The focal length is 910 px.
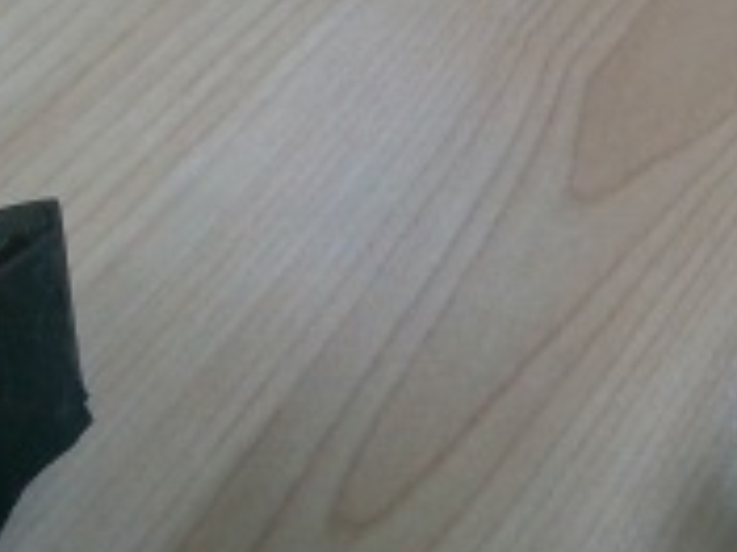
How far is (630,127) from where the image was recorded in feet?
0.464

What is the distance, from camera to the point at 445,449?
0.391 feet

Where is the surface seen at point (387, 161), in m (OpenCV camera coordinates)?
(0.003, -0.018, 0.141)

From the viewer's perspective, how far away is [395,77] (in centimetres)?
14.8

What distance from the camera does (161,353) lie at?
0.418 ft

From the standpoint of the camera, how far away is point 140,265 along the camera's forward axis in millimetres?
134

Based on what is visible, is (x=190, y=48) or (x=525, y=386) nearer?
(x=525, y=386)

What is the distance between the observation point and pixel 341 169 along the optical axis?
0.140m

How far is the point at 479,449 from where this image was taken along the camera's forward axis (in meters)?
0.119

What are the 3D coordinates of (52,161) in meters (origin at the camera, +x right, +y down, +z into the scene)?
(-0.049, -0.018, 0.144)

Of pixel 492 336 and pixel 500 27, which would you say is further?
pixel 500 27

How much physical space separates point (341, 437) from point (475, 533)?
0.021 meters

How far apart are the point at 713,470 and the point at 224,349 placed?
6.7 cm

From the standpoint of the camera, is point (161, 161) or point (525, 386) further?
point (161, 161)

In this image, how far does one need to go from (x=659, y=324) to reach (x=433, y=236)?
35mm

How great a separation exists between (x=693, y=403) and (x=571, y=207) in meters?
0.034

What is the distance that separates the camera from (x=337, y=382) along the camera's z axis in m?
0.124

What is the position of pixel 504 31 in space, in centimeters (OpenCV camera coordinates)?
(2.3, -4.2, 15.2)

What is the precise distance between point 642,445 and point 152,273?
72mm

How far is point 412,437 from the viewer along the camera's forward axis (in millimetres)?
120

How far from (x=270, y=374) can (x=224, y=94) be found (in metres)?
0.050
